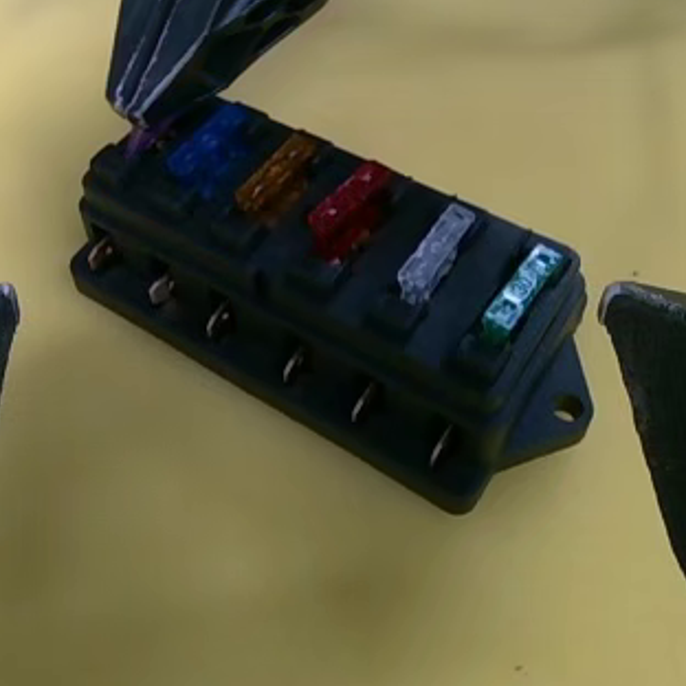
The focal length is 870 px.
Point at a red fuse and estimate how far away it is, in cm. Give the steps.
Pixel: (348, 214)
Endpoints: (314, 250), (392, 172)
Apparent size = sqrt((392 - 314)**2 + (250 - 172)**2) = 110 px
Real size ~ 2.1 cm
Depth = focal length * real size / apparent size = 870 * 2.1 / 110 = 16.6 cm
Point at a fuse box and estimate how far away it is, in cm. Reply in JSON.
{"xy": [392, 313], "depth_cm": 14.4}
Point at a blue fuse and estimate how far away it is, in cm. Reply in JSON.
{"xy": [201, 163], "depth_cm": 16.4}
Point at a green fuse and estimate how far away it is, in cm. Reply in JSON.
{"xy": [544, 262], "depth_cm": 14.6}
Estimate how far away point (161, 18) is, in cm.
15.1
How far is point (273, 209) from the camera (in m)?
0.16
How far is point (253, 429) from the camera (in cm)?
16.6
